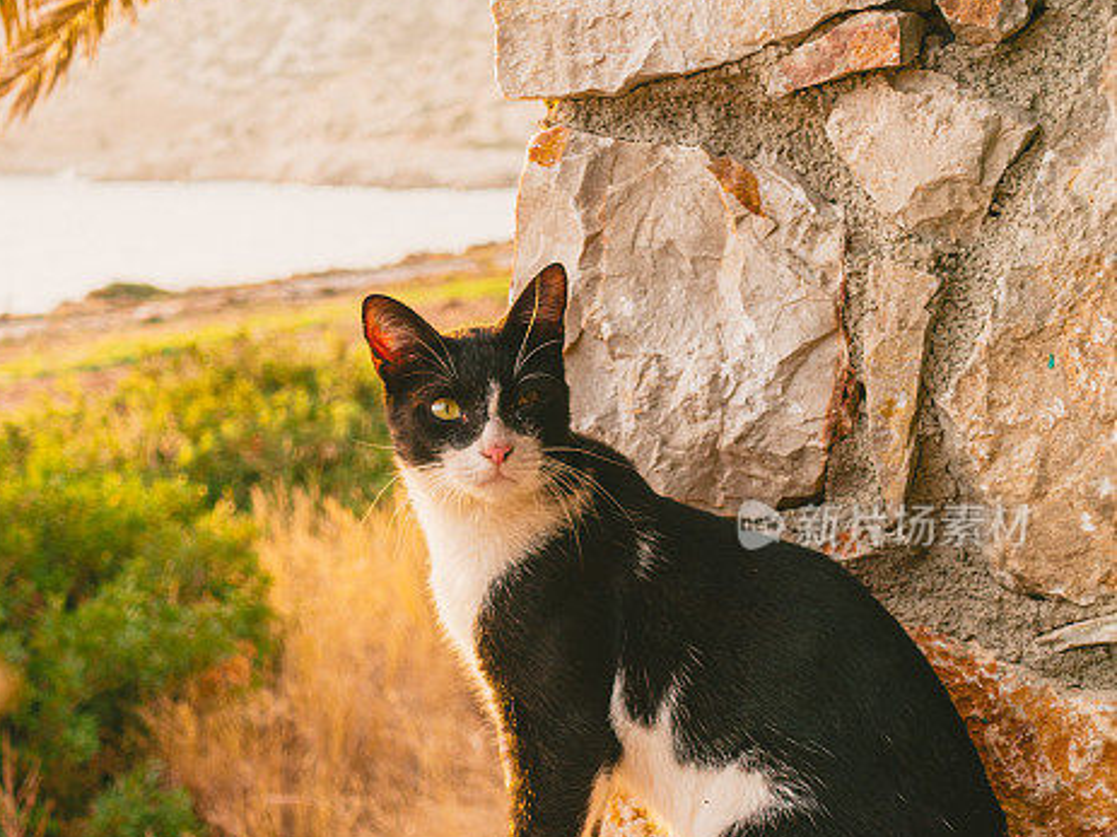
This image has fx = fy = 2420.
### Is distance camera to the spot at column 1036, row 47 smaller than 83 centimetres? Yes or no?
no

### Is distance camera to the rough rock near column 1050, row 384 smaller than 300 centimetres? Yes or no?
yes

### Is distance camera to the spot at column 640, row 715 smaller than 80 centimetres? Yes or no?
no

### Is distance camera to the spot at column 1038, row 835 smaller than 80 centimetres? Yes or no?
no

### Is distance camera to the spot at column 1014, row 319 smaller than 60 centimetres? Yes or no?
no

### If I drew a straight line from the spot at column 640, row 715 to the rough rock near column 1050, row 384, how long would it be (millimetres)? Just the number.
293

